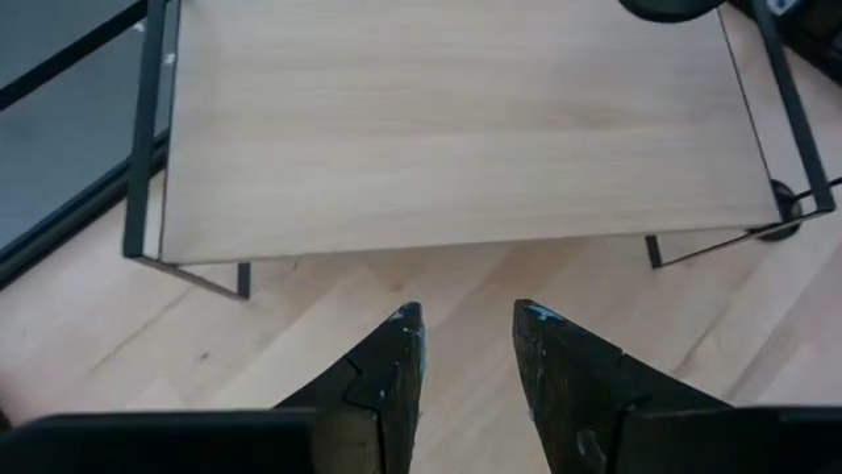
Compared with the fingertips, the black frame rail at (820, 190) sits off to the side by 22.9 cm right.
